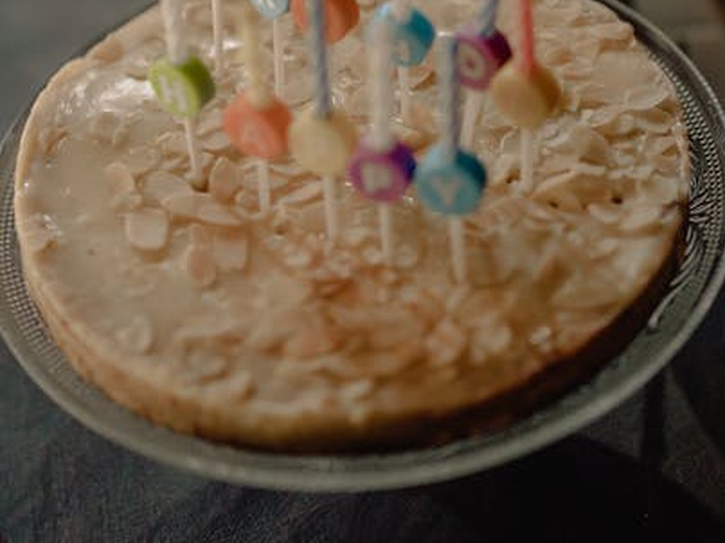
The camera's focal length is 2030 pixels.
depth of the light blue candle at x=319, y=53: 60.6 centimeters
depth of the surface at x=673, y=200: 67.8 centimeters
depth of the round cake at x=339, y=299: 64.7 centimeters
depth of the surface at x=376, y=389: 62.0 centimeters
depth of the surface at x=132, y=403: 63.2 centimeters
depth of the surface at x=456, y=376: 62.2 centimeters
